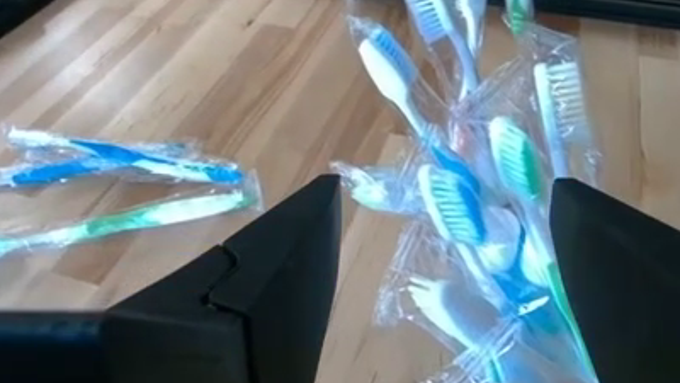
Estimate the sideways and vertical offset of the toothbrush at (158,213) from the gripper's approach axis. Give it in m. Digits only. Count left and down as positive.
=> (0.169, 0.134)
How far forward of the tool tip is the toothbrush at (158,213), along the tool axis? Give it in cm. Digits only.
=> 22.6
